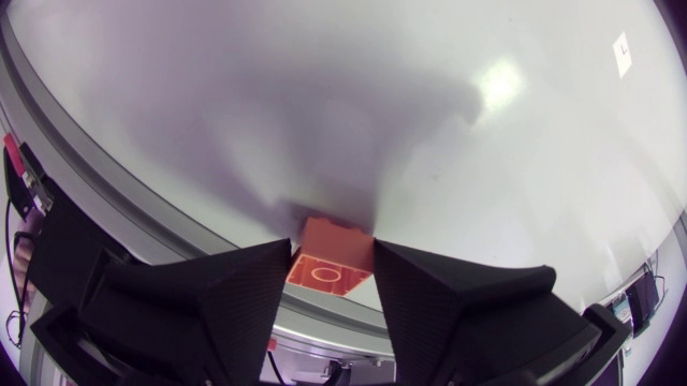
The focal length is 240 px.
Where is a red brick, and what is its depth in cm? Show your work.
Position in the image: (327, 261)
Endpoints: (300, 248), (372, 271)
Size in pixels = √((372 − 300)² + (271 − 248)²) = 76 px
Physical size ≈ 3.7 cm
Distance = focal length × physical size / size in pixels = 240 × 3.7 / 76 = 11.7 cm
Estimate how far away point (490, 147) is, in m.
0.075
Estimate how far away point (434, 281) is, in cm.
6.0
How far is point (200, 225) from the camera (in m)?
0.126
